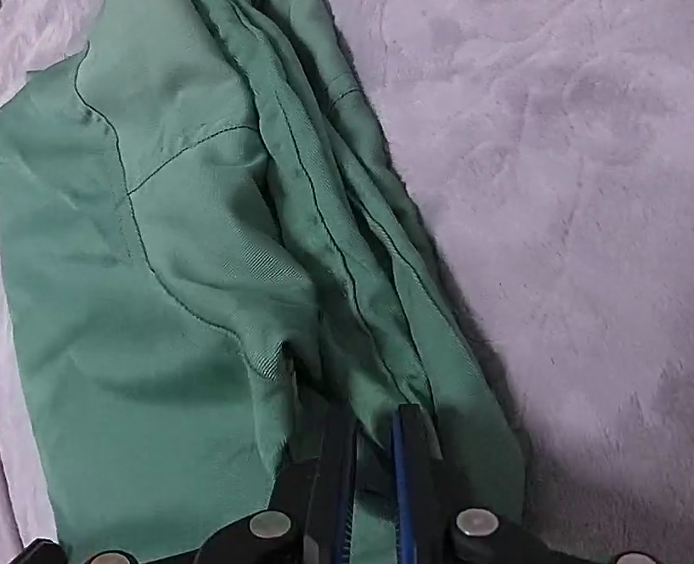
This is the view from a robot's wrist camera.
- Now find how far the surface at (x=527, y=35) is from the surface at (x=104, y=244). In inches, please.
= 6.8
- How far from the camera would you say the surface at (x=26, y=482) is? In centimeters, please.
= 35.3
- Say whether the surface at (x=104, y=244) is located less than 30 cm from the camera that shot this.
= Yes.
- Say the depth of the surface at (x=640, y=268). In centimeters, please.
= 10.6
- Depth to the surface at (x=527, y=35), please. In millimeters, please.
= 126
